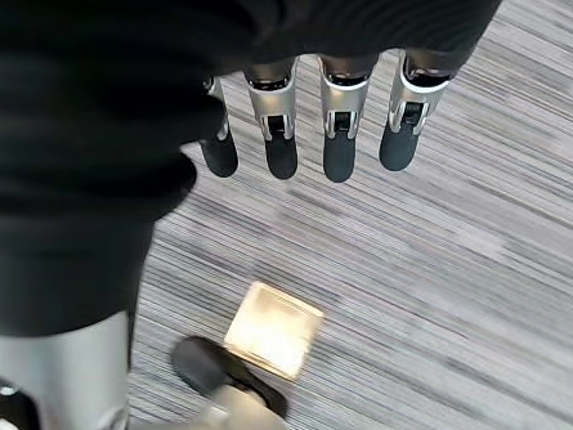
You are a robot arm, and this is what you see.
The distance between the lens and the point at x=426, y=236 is 58.4 centimetres.
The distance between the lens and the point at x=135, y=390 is 53.2 centimetres.
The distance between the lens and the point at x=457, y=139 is 61.6 centimetres.
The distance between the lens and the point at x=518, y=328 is 55.7 centimetres.
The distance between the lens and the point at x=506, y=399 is 53.7 centimetres.
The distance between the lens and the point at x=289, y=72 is 13.4 centimetres.
